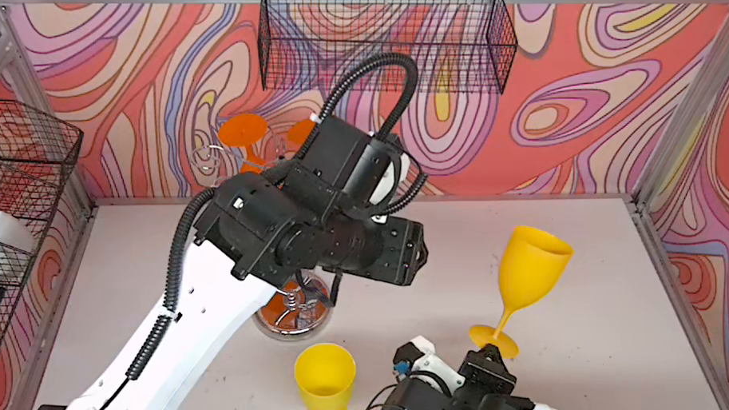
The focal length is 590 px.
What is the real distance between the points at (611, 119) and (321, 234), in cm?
90.8
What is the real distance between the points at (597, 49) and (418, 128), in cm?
34.4
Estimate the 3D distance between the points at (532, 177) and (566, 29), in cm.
33.1
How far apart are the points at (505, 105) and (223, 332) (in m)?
0.86
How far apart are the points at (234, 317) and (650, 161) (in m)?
1.09
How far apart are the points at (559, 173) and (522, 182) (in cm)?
7.7
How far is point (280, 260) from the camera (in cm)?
44.2
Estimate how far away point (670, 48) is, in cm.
102.7
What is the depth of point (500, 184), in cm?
127.2
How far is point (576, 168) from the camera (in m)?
1.24
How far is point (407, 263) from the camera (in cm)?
59.0
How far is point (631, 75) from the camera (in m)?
1.07
